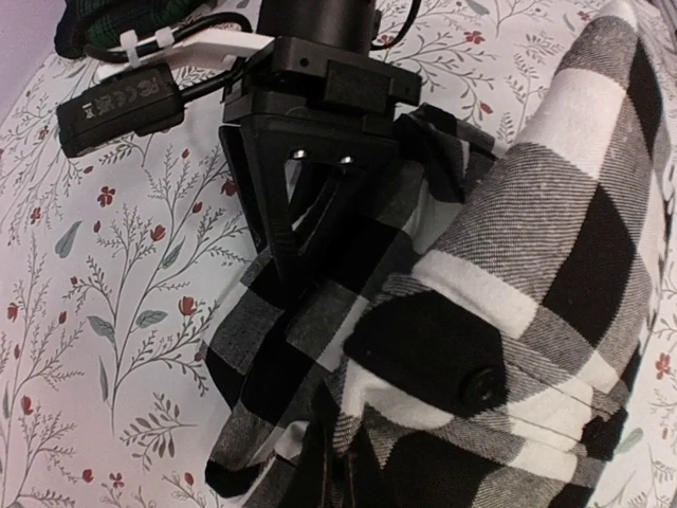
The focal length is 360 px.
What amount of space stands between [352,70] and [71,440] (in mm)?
274

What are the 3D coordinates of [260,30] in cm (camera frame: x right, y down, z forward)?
(-3.4, -9.9, 14.1)

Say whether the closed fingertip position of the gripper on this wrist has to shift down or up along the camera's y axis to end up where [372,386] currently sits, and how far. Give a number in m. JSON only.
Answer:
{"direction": "up", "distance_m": 0.019}

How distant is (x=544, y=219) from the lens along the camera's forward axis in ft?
0.261

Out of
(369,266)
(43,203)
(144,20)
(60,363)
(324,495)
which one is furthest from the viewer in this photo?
(144,20)

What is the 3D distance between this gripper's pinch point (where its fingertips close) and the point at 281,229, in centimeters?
8.5

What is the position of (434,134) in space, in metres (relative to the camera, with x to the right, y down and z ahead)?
(0.055, -0.064, 0.190)

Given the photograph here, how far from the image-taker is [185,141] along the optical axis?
232mm

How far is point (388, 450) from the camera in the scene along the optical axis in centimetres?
8.3

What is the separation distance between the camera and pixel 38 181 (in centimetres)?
23.5

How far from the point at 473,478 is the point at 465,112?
221 mm

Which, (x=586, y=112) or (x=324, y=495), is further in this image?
(x=586, y=112)

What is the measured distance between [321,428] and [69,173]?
11.06 inches

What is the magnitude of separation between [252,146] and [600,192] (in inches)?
4.57

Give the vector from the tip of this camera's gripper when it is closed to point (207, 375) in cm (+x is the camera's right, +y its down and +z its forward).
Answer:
(-7.2, 1.9, 9.3)

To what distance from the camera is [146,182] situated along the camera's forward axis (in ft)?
0.737

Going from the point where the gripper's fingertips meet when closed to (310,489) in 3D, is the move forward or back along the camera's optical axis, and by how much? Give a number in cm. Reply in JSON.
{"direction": "back", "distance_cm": 3.3}

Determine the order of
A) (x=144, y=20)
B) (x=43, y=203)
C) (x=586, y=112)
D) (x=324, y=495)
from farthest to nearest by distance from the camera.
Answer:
(x=144, y=20) > (x=43, y=203) > (x=586, y=112) > (x=324, y=495)

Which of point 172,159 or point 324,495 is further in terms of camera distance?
point 172,159

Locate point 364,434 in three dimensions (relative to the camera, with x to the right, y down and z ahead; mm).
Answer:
(7, 46, 81)

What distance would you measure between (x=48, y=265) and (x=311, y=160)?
0.225 metres

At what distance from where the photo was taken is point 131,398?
184mm

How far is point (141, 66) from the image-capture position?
0.366 ft

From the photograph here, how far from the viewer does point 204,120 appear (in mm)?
236

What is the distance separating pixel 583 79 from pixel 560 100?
0.012 meters

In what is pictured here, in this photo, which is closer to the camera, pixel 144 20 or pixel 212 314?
pixel 212 314

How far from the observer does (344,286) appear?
0.539 ft
